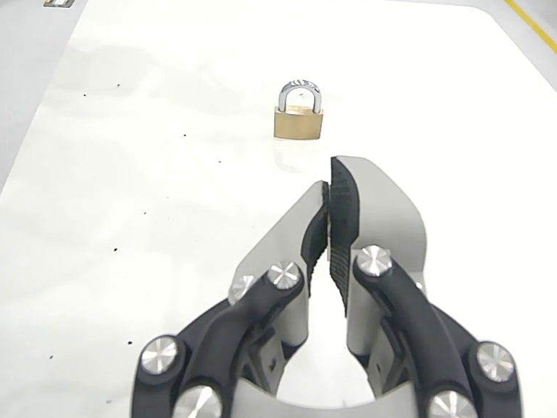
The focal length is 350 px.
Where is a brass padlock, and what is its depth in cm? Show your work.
Pixel: (296, 121)
Edges: (275, 110), (322, 110)
Size in the image = 322 - 275 = 47 px
Actual size ≈ 4.2 cm
Distance from the camera = focal length × actual size / size in the image = 350 × 4.2 / 47 = 31.3 cm
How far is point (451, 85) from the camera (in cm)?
42.6
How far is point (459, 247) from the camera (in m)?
0.284
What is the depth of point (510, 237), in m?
0.297
